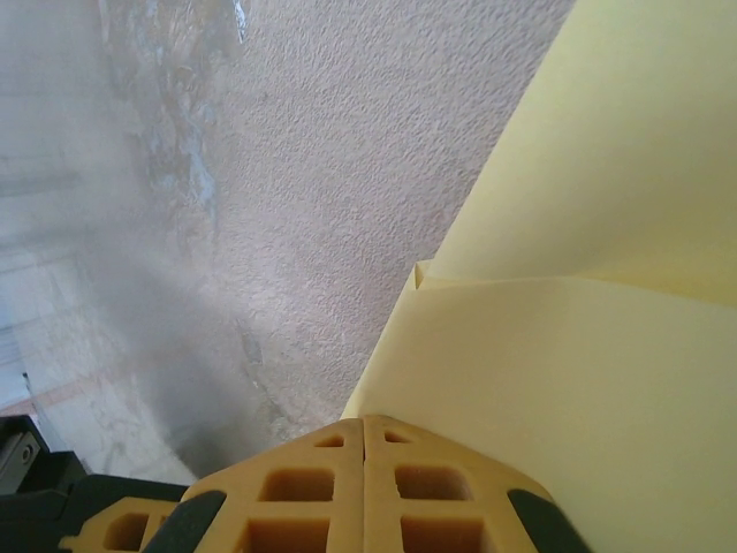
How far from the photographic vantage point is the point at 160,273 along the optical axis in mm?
153

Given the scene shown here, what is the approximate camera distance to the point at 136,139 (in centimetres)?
13.7

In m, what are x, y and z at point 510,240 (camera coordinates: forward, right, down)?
(0.062, 0.020, -0.005)

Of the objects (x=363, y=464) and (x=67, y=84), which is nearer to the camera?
(x=363, y=464)

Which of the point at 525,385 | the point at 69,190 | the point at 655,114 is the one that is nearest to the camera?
the point at 655,114

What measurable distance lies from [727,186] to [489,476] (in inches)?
1.90

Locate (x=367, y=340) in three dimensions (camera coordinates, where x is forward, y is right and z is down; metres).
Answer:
(0.087, 0.000, 0.013)

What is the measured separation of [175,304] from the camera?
0.15 m

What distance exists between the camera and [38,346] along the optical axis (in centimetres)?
42.6

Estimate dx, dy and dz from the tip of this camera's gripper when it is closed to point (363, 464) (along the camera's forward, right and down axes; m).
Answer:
(-0.023, -0.001, -0.004)

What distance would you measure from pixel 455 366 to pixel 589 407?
21mm

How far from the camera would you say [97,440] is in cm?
33.5

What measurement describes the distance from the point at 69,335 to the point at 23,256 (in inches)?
3.78

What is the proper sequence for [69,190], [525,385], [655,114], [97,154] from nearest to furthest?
[655,114] → [525,385] → [97,154] → [69,190]

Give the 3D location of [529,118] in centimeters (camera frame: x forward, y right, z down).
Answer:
(5.4, 2.0, -1.9)

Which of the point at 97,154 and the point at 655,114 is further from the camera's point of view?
the point at 97,154

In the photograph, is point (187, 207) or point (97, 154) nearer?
point (187, 207)

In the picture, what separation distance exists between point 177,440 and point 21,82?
181mm

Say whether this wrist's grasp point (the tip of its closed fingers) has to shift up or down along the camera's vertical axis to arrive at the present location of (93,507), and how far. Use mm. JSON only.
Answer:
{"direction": "down", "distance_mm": 32}

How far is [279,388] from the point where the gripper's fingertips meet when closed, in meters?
0.03

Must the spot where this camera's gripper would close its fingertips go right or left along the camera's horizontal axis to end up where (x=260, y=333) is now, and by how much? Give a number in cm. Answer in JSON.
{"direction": "left", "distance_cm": 2.7}

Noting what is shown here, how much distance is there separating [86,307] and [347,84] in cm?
22.9

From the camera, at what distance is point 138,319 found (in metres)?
0.18

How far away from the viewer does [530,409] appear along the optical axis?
0.07m

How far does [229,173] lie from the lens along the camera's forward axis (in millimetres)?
105

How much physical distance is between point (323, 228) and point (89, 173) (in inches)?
5.47

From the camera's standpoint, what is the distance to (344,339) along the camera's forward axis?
0.300 ft
